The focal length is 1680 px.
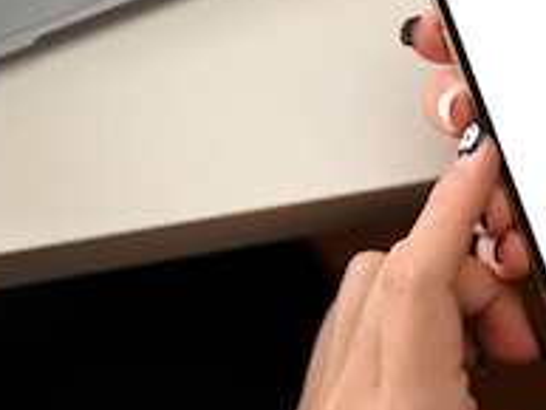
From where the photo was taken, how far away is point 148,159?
0.63 metres

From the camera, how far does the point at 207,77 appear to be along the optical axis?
636 mm

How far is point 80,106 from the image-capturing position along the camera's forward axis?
0.64m

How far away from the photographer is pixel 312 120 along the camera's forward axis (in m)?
0.63

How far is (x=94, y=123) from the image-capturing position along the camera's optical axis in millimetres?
634

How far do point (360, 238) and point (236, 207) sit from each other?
0.57 meters

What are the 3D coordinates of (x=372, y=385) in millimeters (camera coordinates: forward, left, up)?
(570, -34, -61)

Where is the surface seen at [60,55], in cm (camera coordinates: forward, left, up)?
(64, 8, 6)

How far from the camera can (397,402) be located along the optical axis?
0.56 m

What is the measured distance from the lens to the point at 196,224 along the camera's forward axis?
62 cm

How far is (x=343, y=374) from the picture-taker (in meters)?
0.58

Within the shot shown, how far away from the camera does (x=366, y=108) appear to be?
627 millimetres

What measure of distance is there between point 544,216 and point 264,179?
108 mm

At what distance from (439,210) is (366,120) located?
0.08m

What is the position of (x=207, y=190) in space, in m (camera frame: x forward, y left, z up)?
(0.62, 0.02, 0.01)

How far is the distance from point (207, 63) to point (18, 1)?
74 mm

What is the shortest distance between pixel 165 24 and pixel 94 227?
0.08 m
